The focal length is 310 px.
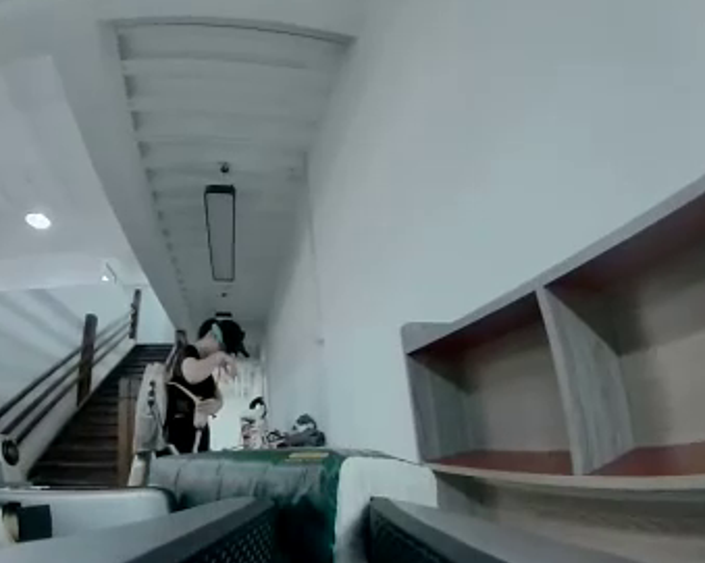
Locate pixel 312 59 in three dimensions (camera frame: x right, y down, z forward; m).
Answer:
(-0.184, -1.175, 1.530)

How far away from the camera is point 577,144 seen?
0.42m

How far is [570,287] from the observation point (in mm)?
334

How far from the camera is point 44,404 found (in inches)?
94.51

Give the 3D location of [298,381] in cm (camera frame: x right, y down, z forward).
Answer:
(-37.5, 68.8, 207.6)

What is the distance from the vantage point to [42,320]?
2.75 meters

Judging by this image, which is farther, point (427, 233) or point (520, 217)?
point (427, 233)

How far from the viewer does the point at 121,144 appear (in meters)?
1.51

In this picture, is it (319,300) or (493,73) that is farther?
(319,300)

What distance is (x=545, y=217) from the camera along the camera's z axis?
18.62 inches

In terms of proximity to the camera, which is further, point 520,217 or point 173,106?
point 173,106

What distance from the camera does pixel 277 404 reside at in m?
2.87

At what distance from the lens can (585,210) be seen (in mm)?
408

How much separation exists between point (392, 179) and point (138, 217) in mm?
1894

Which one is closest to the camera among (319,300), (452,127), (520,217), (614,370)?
(614,370)

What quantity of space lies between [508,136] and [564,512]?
63.4 centimetres

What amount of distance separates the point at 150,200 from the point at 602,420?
263.8cm

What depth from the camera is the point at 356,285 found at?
1214 millimetres

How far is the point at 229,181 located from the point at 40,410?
326.5cm

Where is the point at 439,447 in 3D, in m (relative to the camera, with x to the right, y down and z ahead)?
(0.167, 0.299, 0.515)

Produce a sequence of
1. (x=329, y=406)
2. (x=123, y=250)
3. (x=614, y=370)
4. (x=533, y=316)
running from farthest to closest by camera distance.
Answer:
(x=123, y=250), (x=329, y=406), (x=533, y=316), (x=614, y=370)

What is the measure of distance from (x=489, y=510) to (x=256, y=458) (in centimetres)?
58.3

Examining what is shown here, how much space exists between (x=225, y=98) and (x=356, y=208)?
1.10m
